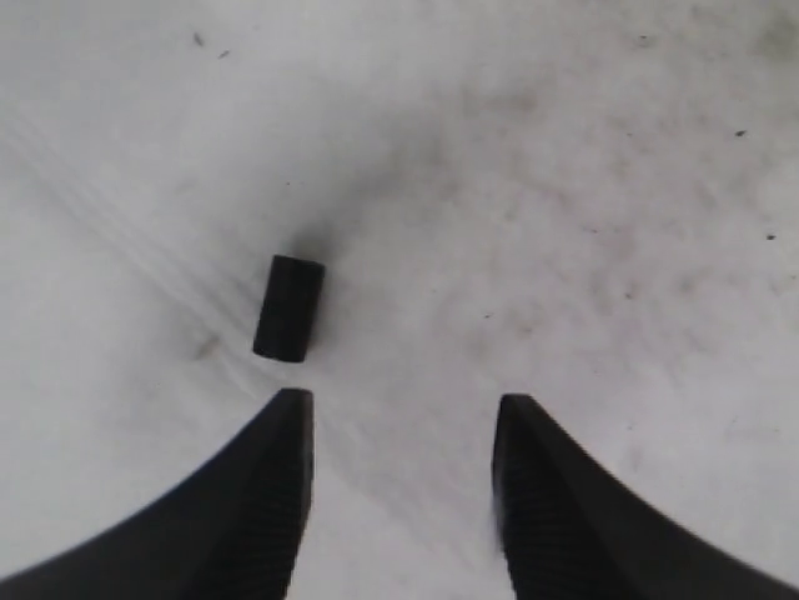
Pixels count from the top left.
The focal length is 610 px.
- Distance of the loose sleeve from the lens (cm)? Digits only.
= 20
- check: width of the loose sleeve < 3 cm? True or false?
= true
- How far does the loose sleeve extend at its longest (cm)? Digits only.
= 3
